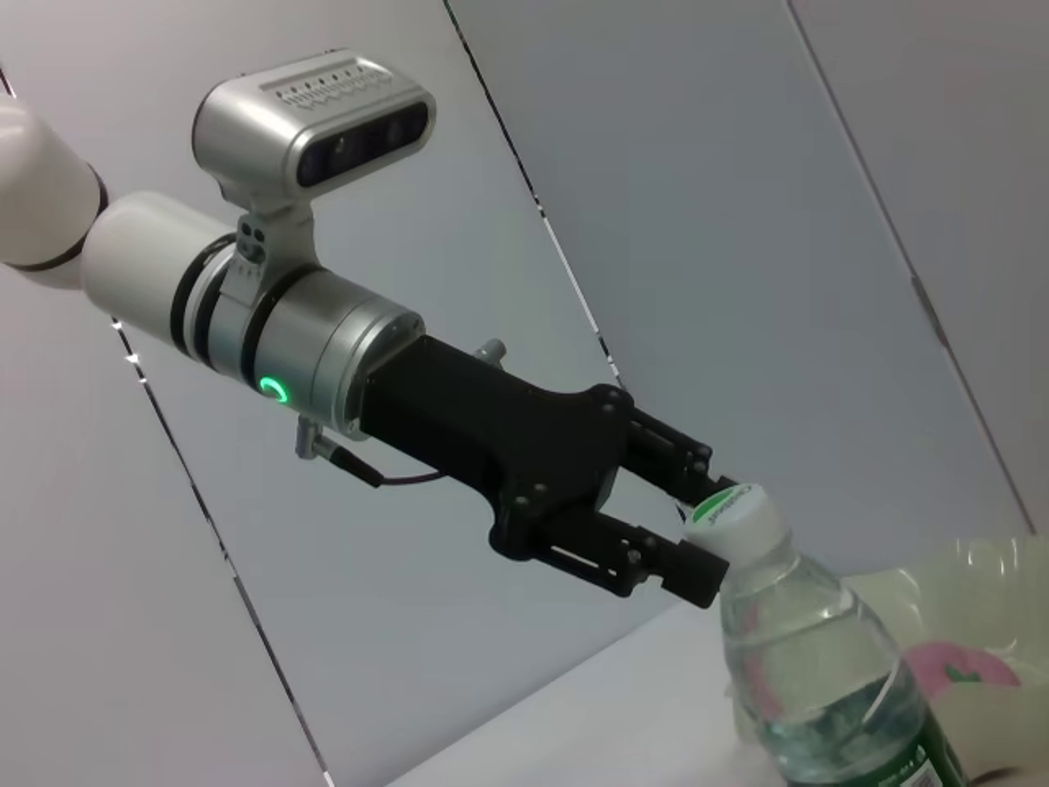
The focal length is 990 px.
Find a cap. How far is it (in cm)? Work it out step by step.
Location: (733, 514)
Edges: (704, 549), (772, 503)
Apparent size = sqrt((772 - 704)^2 + (549 - 503)^2) = 82 px
Real size ≈ 3.1 cm
Depth = focal length * real size / apparent size = 990 * 3.1 / 82 = 37.4 cm
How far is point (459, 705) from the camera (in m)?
0.884
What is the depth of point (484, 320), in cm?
94.3
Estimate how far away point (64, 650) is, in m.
0.777
